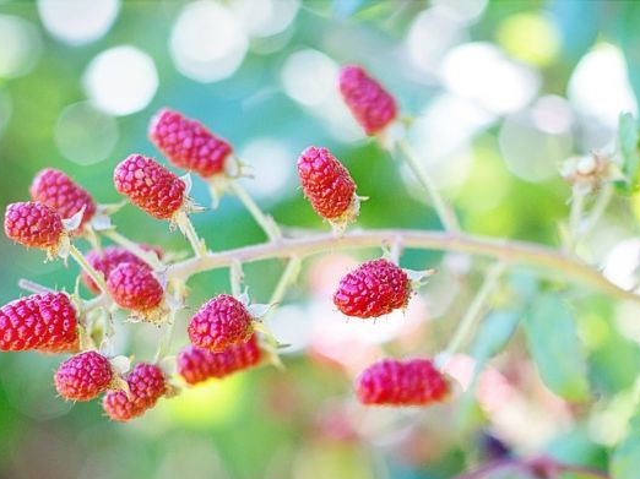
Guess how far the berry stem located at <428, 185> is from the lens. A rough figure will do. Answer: 0.49 meters
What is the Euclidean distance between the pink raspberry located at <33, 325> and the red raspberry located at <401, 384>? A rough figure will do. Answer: 0.11 meters
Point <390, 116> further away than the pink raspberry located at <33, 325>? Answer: Yes
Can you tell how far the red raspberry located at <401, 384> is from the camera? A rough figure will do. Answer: 0.49 meters
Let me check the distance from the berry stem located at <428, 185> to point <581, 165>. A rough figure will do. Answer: 0.04 meters
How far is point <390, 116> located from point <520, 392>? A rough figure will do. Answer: 0.24 meters
